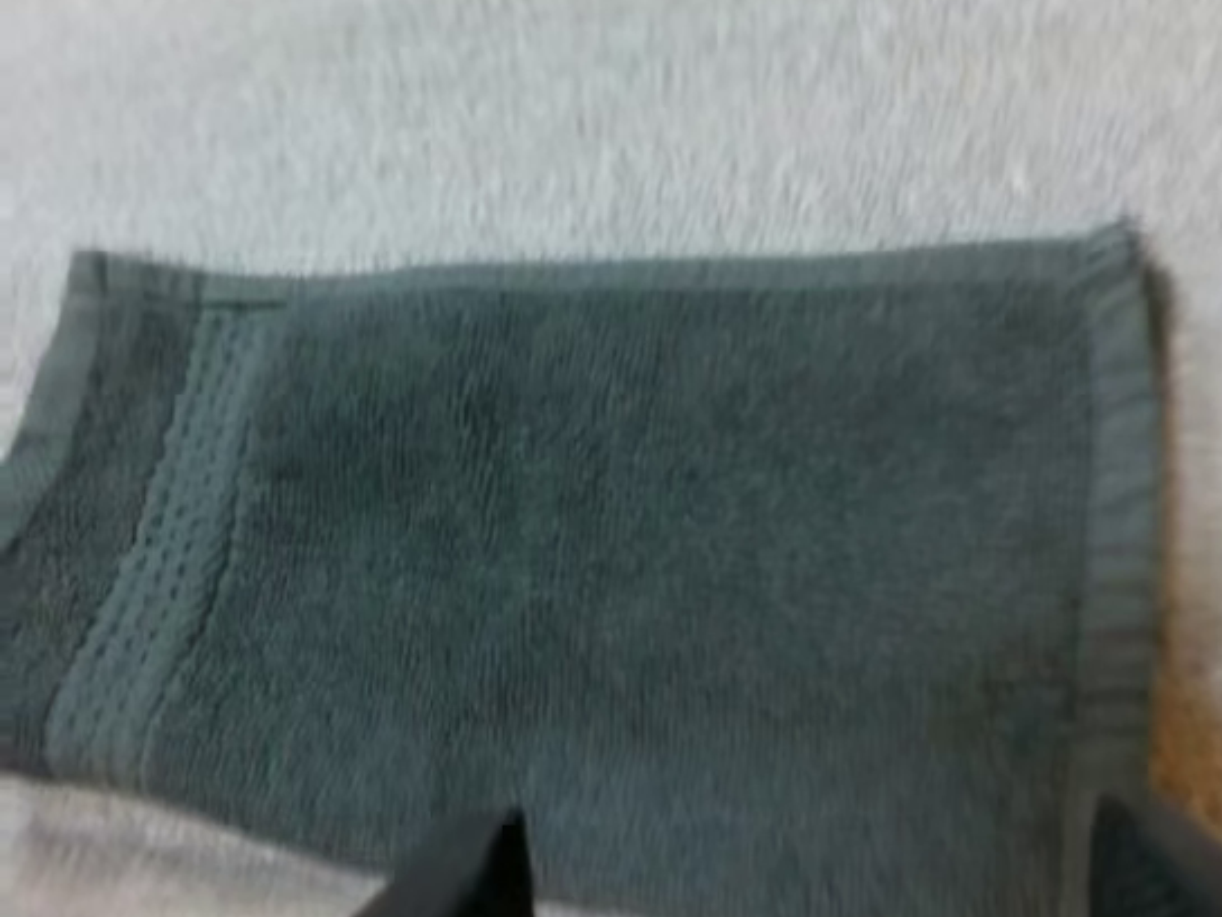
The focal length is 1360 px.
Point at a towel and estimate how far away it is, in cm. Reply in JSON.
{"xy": [741, 568], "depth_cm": 30.3}
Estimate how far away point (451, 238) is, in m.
0.336
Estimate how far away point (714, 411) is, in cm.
31.0
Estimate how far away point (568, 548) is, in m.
0.317
